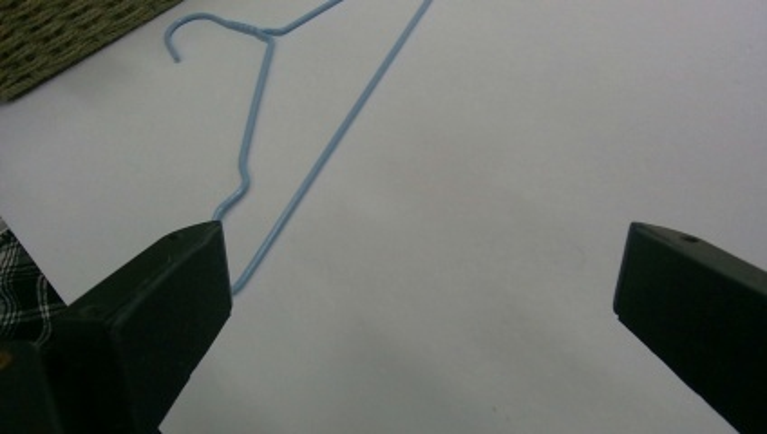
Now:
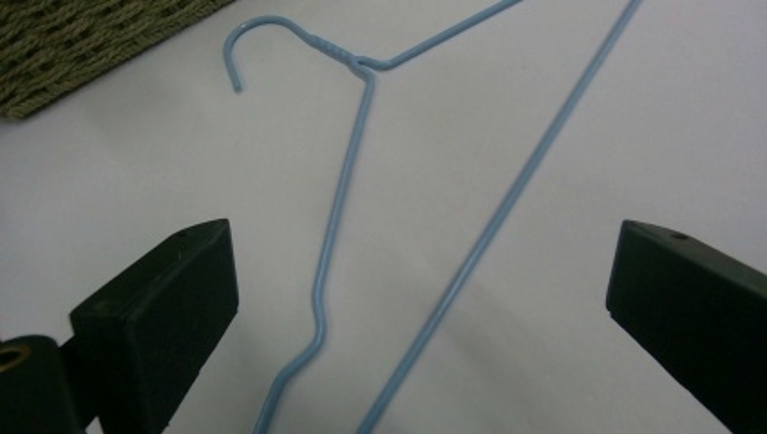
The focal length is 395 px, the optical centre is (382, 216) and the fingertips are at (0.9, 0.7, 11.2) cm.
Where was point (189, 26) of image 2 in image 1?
[136, 27]
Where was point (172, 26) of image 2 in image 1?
[124, 27]
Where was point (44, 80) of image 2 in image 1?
[28, 67]
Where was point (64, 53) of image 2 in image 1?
[43, 47]
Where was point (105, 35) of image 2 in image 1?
[73, 33]
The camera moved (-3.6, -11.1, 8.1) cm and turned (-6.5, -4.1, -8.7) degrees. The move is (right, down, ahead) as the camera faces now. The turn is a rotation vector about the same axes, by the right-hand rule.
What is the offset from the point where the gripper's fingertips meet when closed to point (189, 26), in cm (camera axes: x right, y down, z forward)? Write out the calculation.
In image 1: (136, 27)
Lens distortion: small
Corrected for the turn = (136, 27) rotated by (6.5, 4.1, 8.7) degrees = (194, -57)
Disparity in y = -57 - 26 = -83 px
Pixels from centre = -57 - 216 = -273 px
Depth = (focal length * move down - pixels from centre * move ahead) / disparity = (395 * (-11.1) - (-273) * 8.1) / (-83) = (-4384.5 - (-2211.3)) / (-83) = -2173.2 / (-83) = 26.2 cm
Right of the camera ≈ -12.9 cm
Down from the camera ≈ -12.7 cm
From the fingertips = (right, down, depth) - fingertips = (-12.9, -12.7, 26.2) - (0.9, 0.7, 11.2) = (-13.8, -13.4, 15.0) cm
If I closed now, would that point be between the fingertips? no
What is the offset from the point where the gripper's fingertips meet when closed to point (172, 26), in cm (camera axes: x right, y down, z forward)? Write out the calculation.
In image 1: (124, 27)
Lens distortion: small
Corrected for the turn = (124, 27) rotated by (6.5, 4.1, 8.7) degrees = (182, -59)
Disparity in y = -59 - 26 = -85 px
Pixels from centre = -59 - 216 = -275 px
Depth = (focal length * move down - pixels from centre * move ahead) / disparity = (395 * (-11.1) - (-275) * 8.1) / (-85) = (-4384.5 - (-2227.5)) / (-85) = -2157 / (-85) = 25.4 cm
Right of the camera ≈ -13.7 cm
Down from the camera ≈ -12.3 cm
From the fingertips = (right, down, depth) - fingertips = (-13.7, -12.3, 25.4) - (0.9, 0.7, 11.2) = (-14.6, -13.0, 14.2) cm
If I closed now, would that point be between the fingertips? no
